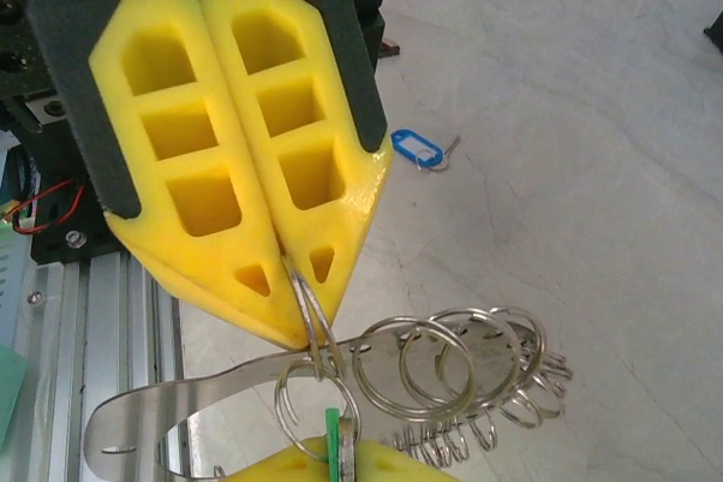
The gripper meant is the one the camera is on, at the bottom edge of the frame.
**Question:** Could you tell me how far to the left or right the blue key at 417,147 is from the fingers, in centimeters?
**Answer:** right 6.3 centimeters

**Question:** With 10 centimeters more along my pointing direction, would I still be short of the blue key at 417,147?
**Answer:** yes

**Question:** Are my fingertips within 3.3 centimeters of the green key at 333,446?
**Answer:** yes

